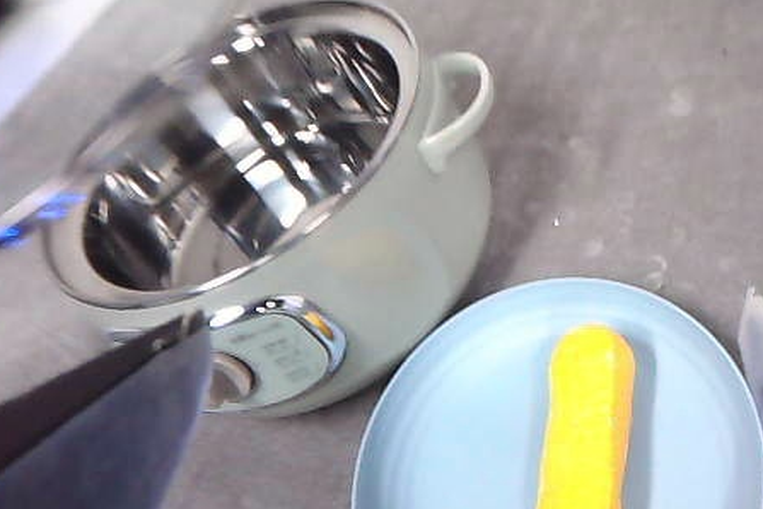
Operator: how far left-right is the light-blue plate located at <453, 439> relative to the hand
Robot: Left 1.5 centimetres.
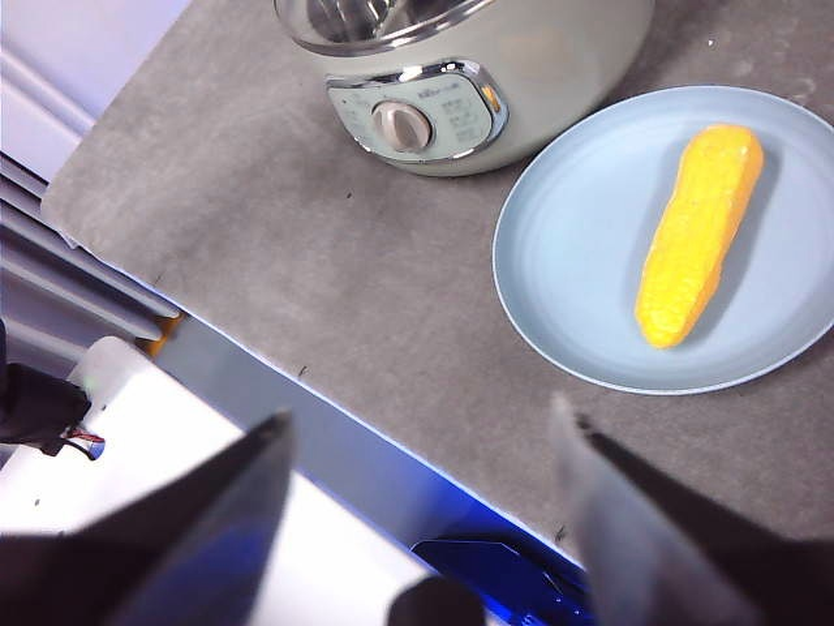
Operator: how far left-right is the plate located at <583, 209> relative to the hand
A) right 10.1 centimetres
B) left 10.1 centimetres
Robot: A) right 10.1 centimetres
